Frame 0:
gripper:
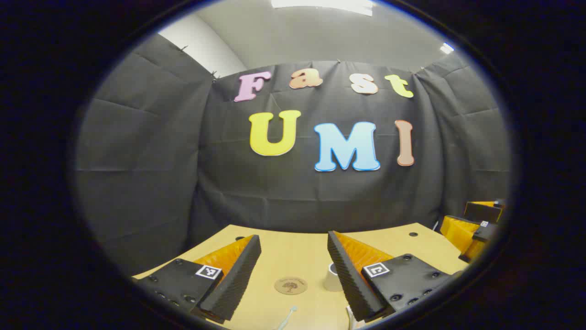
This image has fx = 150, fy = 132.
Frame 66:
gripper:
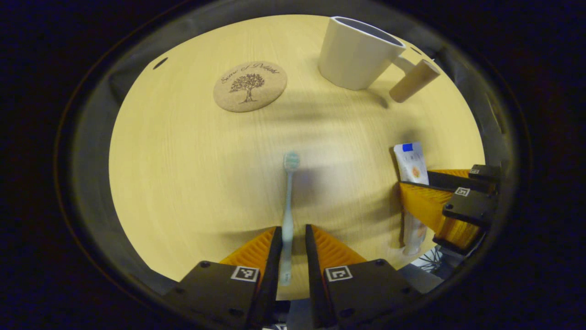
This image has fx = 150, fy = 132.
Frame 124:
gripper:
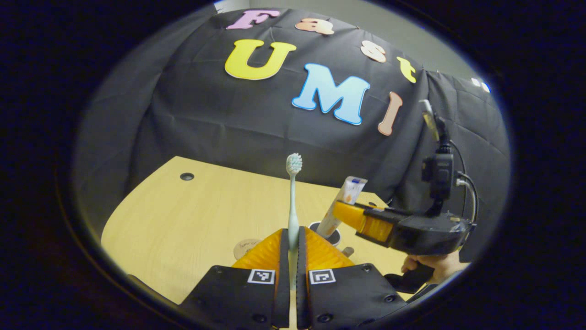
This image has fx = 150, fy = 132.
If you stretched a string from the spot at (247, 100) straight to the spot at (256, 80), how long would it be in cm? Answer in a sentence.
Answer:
Measured point to point, the spot at (247, 100) and the spot at (256, 80) are 12.4 cm apart.
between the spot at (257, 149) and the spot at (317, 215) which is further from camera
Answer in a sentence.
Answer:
Between the spot at (317, 215) and the spot at (257, 149), the one that lies farther from the camera is the spot at (257, 149).
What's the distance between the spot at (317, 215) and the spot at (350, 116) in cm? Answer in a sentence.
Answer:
The direct distance between the spot at (317, 215) and the spot at (350, 116) works out to 60.2 cm.
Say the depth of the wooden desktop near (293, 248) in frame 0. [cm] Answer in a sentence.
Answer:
The camera's distance to the wooden desktop near (293, 248) in frame 0 comes out to 60.5 cm.
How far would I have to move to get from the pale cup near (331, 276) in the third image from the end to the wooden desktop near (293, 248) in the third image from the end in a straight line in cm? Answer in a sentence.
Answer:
The real-world distance between the pale cup near (331, 276) in the third image from the end and the wooden desktop near (293, 248) in the third image from the end is approximately 34.7 cm.
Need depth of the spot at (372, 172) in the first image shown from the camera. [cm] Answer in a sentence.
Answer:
The z-distance from the camera to the spot at (372, 172) in the first image shown is 81.0 cm.
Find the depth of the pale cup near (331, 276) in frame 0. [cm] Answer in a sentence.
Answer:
The pale cup near (331, 276) in frame 0 lies at roughly 28.7 cm from the camera.
